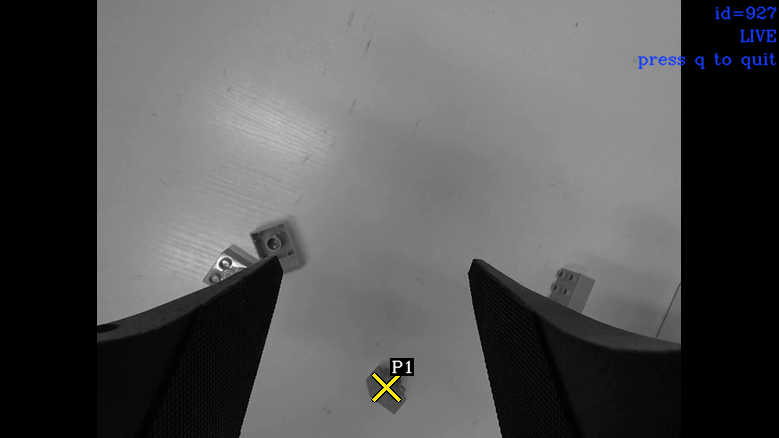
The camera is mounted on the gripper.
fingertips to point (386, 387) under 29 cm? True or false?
True
